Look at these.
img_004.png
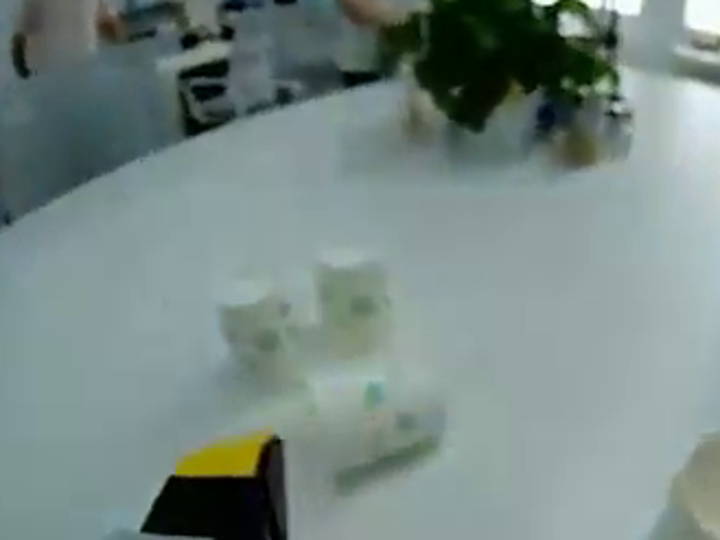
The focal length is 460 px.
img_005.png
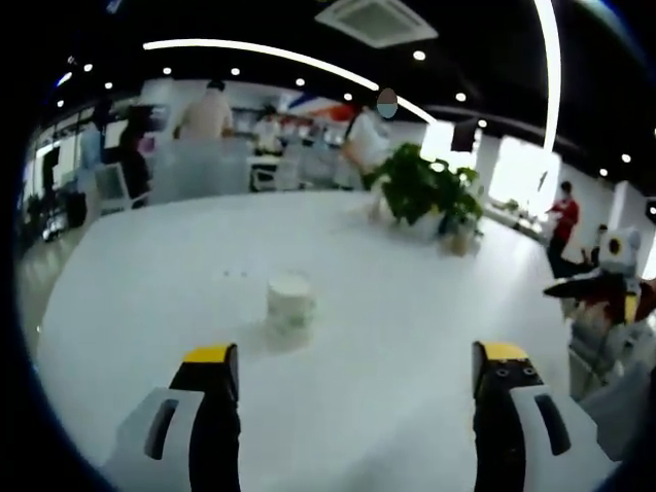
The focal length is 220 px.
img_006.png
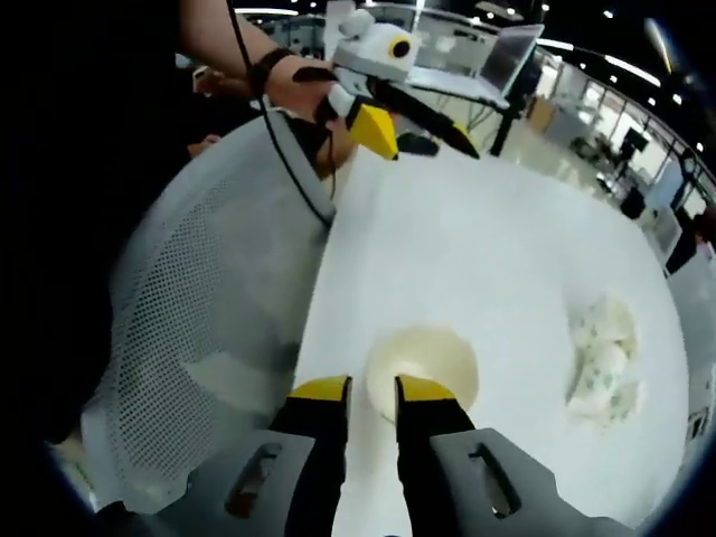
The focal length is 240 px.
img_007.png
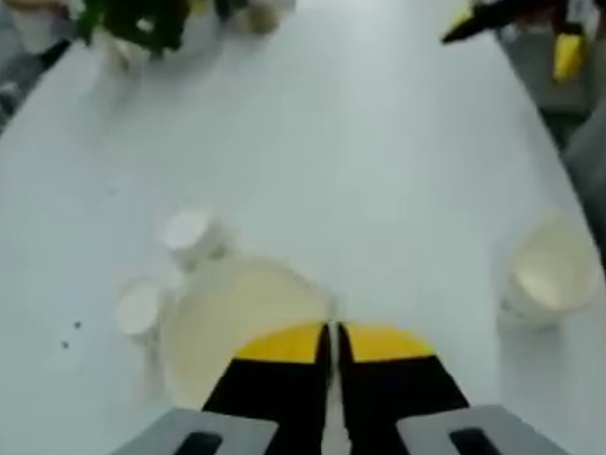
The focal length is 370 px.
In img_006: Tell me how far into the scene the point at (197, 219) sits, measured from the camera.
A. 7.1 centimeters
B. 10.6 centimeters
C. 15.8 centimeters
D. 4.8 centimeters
C. 15.8 centimeters
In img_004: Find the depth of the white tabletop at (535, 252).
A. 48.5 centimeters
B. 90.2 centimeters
A. 48.5 centimeters
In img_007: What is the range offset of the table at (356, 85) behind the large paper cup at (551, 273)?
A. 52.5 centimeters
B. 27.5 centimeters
B. 27.5 centimeters
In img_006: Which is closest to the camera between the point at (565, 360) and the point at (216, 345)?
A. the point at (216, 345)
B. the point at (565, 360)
A. the point at (216, 345)
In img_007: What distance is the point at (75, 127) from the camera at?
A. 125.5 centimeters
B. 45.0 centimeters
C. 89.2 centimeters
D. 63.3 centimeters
D. 63.3 centimeters
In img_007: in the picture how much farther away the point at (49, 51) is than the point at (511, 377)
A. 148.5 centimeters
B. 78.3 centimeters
B. 78.3 centimeters
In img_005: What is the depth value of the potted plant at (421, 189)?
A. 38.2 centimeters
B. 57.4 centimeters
B. 57.4 centimeters
